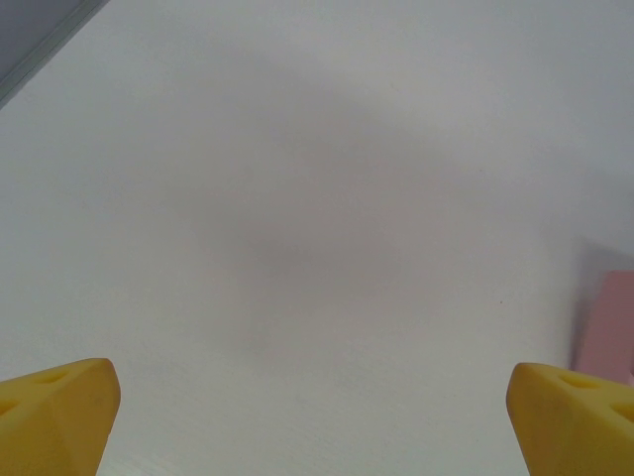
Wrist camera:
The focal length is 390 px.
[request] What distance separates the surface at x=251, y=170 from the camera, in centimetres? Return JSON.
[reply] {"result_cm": 27.0}
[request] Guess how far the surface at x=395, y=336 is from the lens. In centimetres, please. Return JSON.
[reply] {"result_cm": 24.9}
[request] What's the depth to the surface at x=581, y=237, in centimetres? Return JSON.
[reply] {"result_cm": 30.3}
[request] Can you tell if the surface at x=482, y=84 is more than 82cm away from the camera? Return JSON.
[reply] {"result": false}
